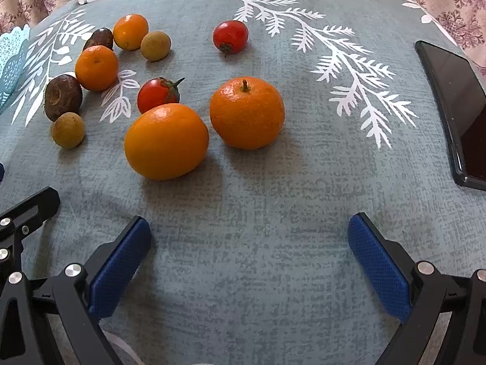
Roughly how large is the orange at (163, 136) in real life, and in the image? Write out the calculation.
Real size ≈ 3.6 cm
Endpoints: (150, 109), (182, 175)
Apparent size = √((182 − 150)² + (175 − 109)²) = 73 px
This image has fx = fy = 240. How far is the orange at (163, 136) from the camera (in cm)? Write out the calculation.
Depth = focal length × real size ÷ apparent size = 240 × 3.6 ÷ 73 = 11.8 cm
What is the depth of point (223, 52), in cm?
19.0
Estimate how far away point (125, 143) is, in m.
0.12
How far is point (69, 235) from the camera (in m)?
0.10
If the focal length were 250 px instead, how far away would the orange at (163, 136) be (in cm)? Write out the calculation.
Depth = focal length × real size ÷ apparent size = 250 × 3.6 ÷ 73 = 12.3 cm
